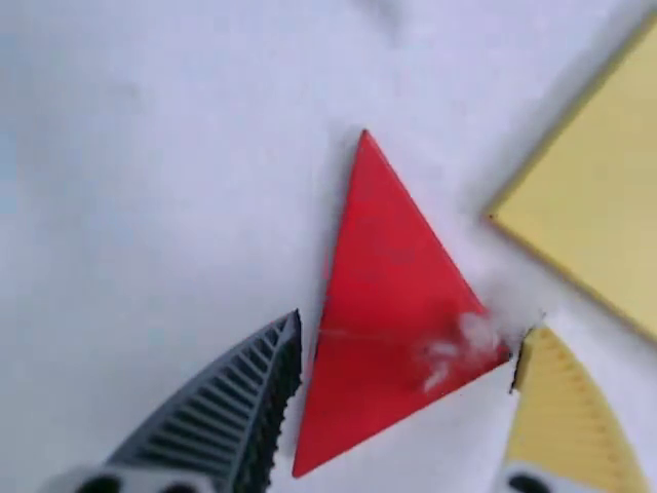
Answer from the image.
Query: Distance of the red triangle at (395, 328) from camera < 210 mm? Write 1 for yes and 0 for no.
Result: 1
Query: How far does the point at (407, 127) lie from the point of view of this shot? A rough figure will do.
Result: It's about 115 mm away.
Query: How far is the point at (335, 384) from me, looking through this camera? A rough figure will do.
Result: Roughly 125 mm.
